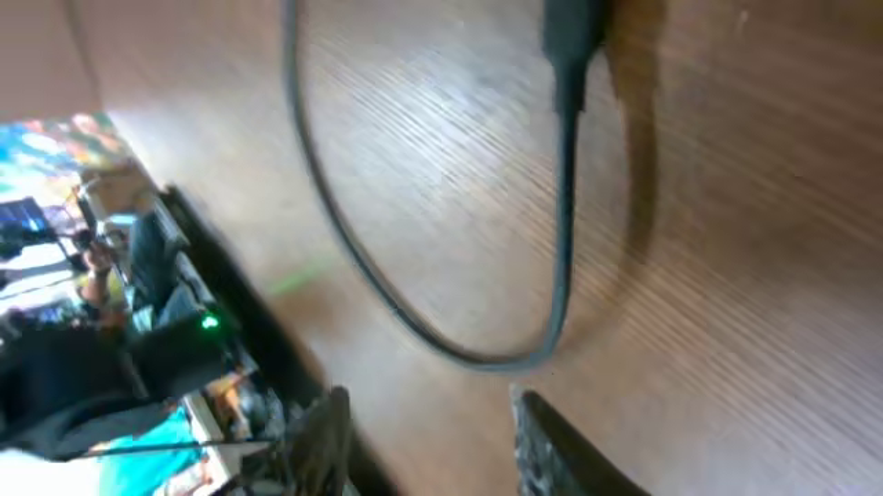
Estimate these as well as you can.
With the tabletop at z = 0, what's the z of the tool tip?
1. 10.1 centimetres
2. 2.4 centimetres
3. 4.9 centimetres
3
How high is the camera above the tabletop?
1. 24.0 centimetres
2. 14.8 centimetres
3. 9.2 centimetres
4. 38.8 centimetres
3
